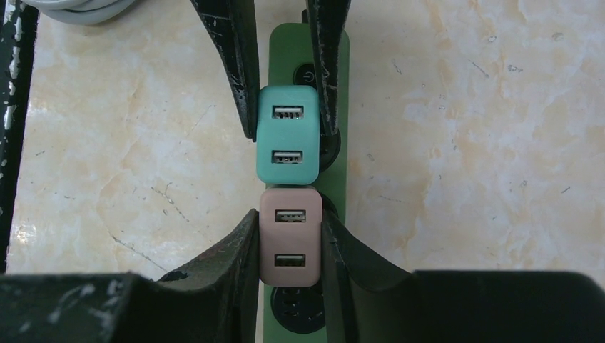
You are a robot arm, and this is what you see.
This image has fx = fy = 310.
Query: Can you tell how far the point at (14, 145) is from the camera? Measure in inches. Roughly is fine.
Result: 8 in
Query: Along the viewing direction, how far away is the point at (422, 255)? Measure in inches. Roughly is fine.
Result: 8 in
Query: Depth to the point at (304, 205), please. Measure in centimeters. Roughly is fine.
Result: 12 cm
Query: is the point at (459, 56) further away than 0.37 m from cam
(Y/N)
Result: N
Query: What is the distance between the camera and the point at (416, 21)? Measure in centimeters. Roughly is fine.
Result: 20 cm
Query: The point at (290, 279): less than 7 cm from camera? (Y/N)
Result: N
